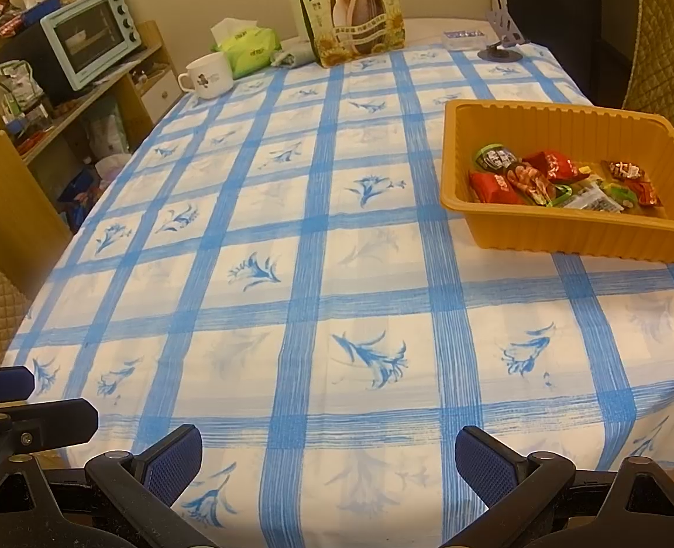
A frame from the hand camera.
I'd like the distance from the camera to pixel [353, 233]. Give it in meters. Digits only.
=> 0.433
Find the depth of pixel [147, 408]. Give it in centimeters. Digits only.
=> 33.6
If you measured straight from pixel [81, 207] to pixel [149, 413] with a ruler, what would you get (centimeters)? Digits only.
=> 103.9
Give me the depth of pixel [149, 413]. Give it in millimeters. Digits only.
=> 332
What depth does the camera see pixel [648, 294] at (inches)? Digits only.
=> 12.2
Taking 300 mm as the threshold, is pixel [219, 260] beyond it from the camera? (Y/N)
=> Y.
